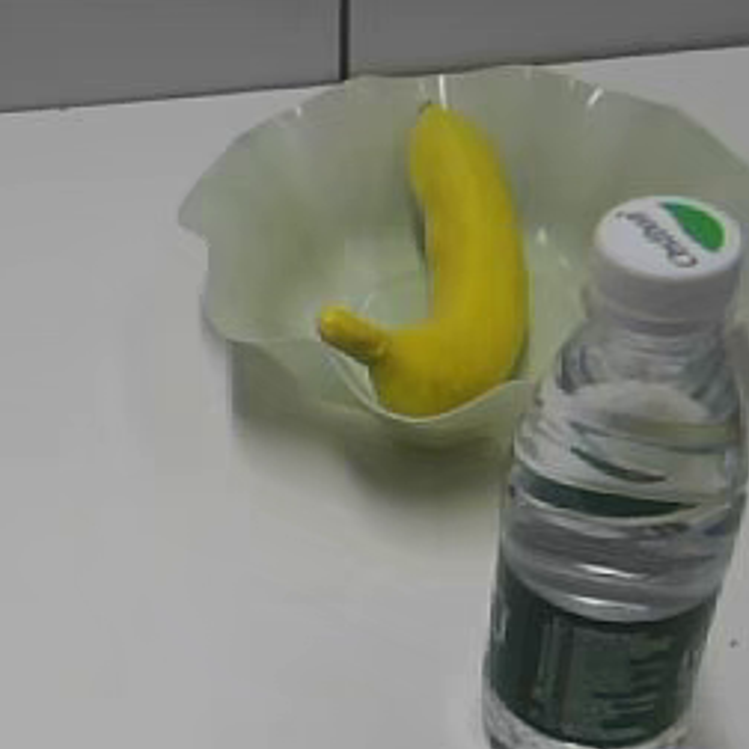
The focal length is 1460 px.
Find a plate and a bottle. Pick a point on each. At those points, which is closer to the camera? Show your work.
Plate: at (280, 206), depth ≈ 57.1 cm
Bottle: at (607, 533), depth ≈ 34.1 cm
Comparison: 34.1 < 57.1
Closer to the camera: bottle
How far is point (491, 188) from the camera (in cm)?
56.2
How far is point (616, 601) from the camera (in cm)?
35.4
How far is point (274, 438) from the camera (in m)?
0.53
